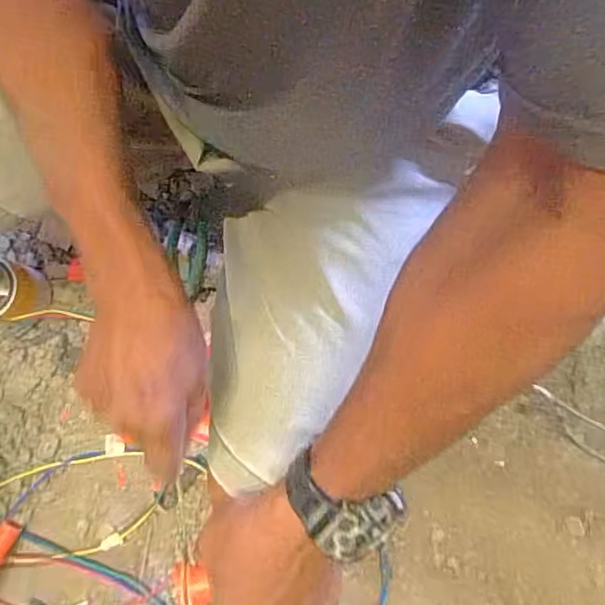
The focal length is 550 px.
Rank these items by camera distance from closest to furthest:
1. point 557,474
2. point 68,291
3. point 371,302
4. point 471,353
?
point 471,353, point 371,302, point 557,474, point 68,291

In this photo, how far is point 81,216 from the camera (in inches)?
14.07

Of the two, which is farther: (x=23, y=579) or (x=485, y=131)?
(x=23, y=579)

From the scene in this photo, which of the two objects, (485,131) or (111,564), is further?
(111,564)

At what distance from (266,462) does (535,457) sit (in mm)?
436

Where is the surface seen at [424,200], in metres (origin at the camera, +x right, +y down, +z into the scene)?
(0.096, -0.085, 0.442)

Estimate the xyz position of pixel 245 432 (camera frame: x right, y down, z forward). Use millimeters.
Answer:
(-44, 92, 421)

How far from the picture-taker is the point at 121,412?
35.6 cm

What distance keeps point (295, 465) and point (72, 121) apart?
0.265 m

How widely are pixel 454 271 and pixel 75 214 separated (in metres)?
0.245

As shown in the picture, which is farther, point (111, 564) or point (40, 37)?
point (111, 564)

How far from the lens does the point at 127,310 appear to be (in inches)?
14.26

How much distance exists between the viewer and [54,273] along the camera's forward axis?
779 millimetres

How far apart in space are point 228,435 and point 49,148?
0.797ft

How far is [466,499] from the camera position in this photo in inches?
28.95

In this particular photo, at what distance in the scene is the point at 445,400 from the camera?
0.283 meters

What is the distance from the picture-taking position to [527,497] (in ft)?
2.340

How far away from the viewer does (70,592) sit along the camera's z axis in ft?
2.446

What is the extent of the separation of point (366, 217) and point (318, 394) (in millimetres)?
142

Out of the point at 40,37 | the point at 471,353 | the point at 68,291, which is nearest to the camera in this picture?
the point at 471,353

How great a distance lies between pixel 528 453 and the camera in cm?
71.3

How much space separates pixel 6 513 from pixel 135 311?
56.4 centimetres

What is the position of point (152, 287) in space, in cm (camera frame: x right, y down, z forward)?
(-10.1, -1.3, 36.7)
